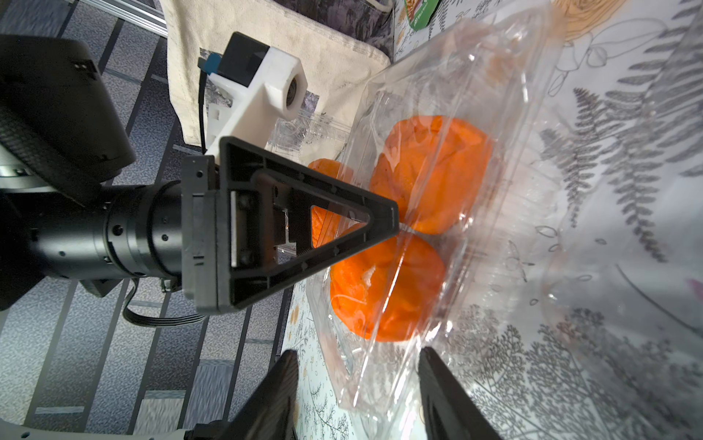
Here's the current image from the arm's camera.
- Which one is less deep in the scene, point (297,23) or point (565,165)?
- Point (565,165).
- I'd like the distance from the camera to point (261,338). No need to be exact.
- 64 centimeters.
- In the actual world, point (260,46) is how far from point (297,23)? No need to be exact.
- 20 centimeters.
- please estimate depth for point (260,46)
No need to be exact.
- 15 centimeters.
- Tell me if point (96,319) is beyond 27 centimeters from the camera.
- Yep.
- What's the depth to point (231,86)? No need to be exact.
- 15 centimeters.
- Give the depth of point (271,62) relative to the camera. No need to be exact.
- 15 centimeters.
